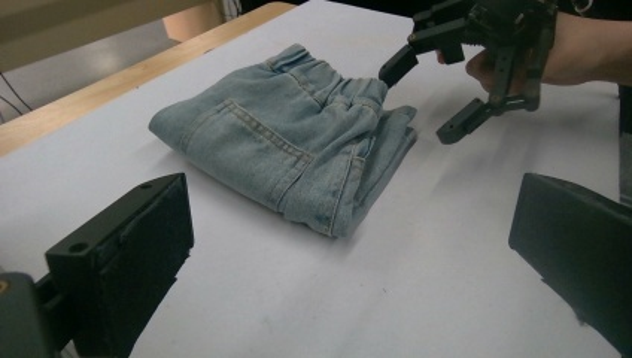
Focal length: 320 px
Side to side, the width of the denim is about 17.3cm.
